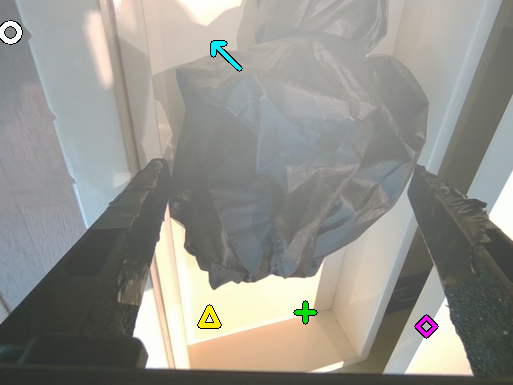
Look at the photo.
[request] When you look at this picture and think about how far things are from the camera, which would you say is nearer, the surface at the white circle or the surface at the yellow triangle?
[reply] The surface at the yellow triangle.
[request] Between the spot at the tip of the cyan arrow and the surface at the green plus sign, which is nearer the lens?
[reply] The spot at the tip of the cyan arrow.
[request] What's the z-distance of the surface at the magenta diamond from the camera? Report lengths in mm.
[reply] 245 millimeters.
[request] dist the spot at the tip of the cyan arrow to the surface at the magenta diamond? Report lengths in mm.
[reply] 241 millimeters.
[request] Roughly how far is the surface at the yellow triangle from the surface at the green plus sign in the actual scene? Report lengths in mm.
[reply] 121 millimeters.
